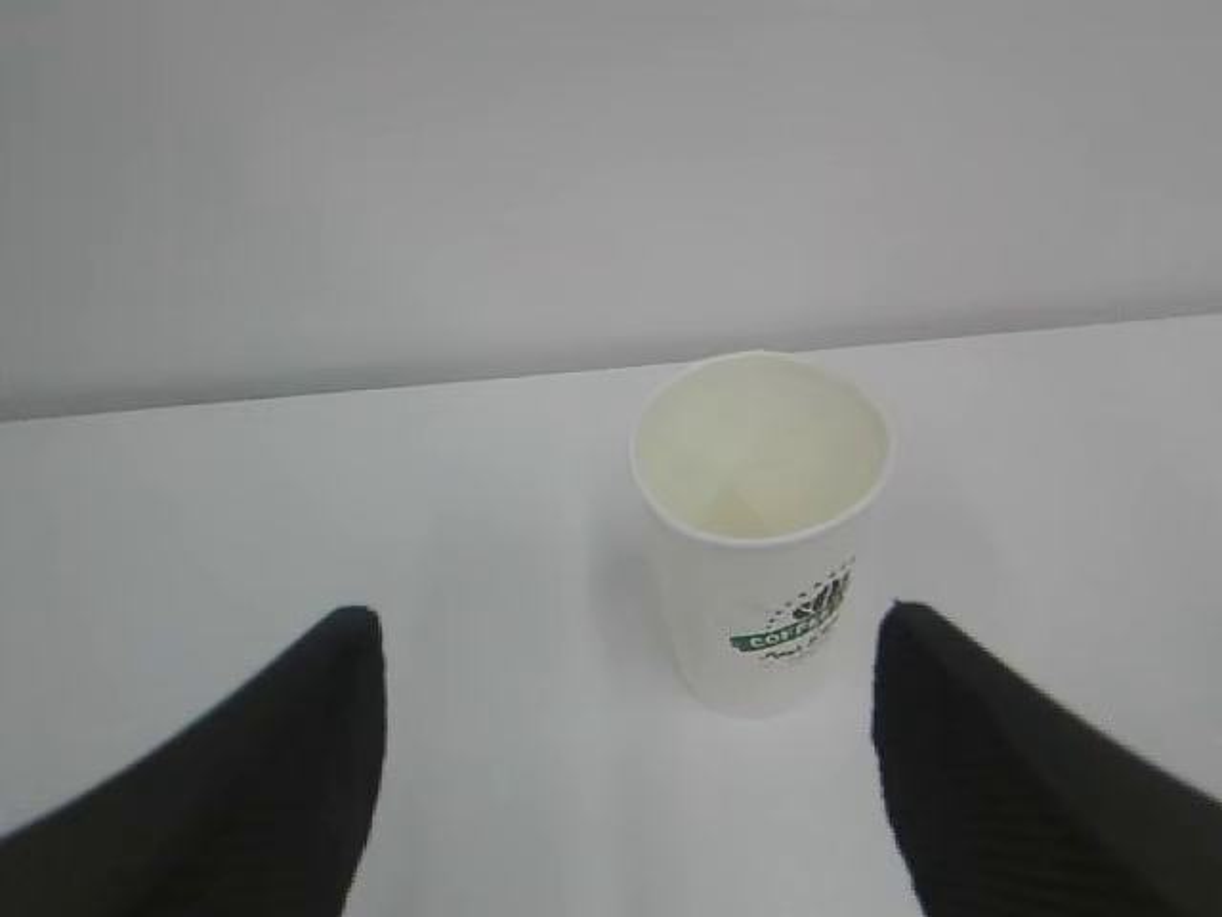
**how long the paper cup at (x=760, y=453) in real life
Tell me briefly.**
Roughly 12.8 cm.

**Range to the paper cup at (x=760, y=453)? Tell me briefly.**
34.7 cm, roughly.

